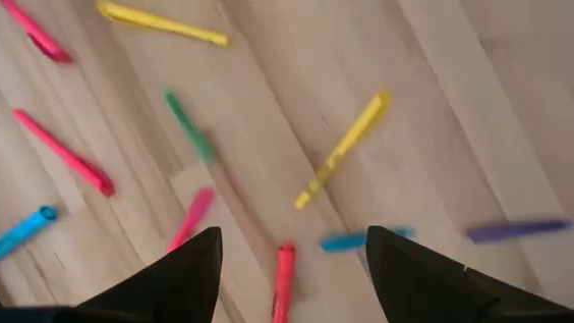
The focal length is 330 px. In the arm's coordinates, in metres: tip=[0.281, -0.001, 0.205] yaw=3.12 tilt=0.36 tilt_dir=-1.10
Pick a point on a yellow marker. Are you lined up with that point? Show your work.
Yellow marker: at (379, 103)
Going straight down, the gripper lands at: (316, 198)
Error right in the image ≈ 0.056 m
Error up in the image ≈ 0.089 m
Image right, in the arm's axes = (cos(yaw), sin(yaw)) = (cos(3.12), sin(3.12)) = (-1.000, 0.022)
Image up, in the arm's axes = (-sin(yaw), cos(yaw)) = (-0.022, -1.000)
Move = error right × image right + error up × image up = 0.056 × (-1.000, 0.022) + 0.089 × (-0.022, -1.000) = (-0.058, -0.088) m
New position = tip + move = (0.281, -0.001) + (-0.058, -0.088) = (0.223, -0.089) m
Distance to move = √((-0.058)² + (-0.088)²) = 0.105 m
Lined up (within 0.02 m)? 0.105 ≥ 0.02, so no
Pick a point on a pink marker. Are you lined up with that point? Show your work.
Pink marker: at (202, 202)
Going straight down, the gripper lands at: (316, 198)
Error right in the image ≈ -0.115 m
Error up in the image ≈ -0.004 m
Image right, in the arm's axes = (cos(yaw), sin(yaw)) = (cos(3.12), sin(3.12)) = (-1.000, 0.022)
Image up, in the arm's axes = (-sin(yaw), cos(yaw)) = (-0.022, -1.000)
Move = error right × image right + error up × image up = -0.115 × (-1.000, 0.022) + (-0.004) × (-0.022, -1.000) = (0.115, 0.001) m
New position = tip + move = (0.281, -0.001) + (0.115, 0.001) = (0.396, 0.000) m
Distance to move = √(0.115² + 0.001²) = 0.115 m
Lined up (within 0.02 m)? 0.115 ≥ 0.02, so no
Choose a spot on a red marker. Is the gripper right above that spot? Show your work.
Red marker: at (92, 173)
Going straight down, the gripper lands at: (316, 198)
Error right in the image ≈ -0.229 m
Error up in the image ≈ 0.024 m
Image right, in the arm's axes = (cos(yaw), sin(yaw)) = (cos(3.12), sin(3.12)) = (-1.000, 0.022)
Image up, in the arm's axes = (-sin(yaw), cos(yaw)) = (-0.022, -1.000)
Move = error right × image right + error up × image up = -0.229 × (-1.000, 0.022) + 0.024 × (-0.022, -1.000) = (0.228, -0.029) m
New position = tip + move = (0.281, -0.001) + (0.228, -0.029) = (0.509, -0.030) m
Distance to move = √(0.228² + (-0.029)²) = 0.230 m
Lined up (within 0.02 m)? 0.230 ≥ 0.02, so no
